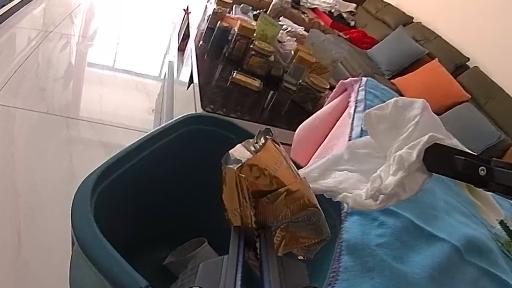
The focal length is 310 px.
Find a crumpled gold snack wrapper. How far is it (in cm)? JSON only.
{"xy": [271, 198], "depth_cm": 12.6}
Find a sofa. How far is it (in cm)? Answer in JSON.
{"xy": [492, 98], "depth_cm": 150.3}
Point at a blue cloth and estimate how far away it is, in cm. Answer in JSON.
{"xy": [411, 266], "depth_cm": 16.9}
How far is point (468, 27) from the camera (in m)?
1.841
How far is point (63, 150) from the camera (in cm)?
96.5
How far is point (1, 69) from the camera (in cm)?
108.8
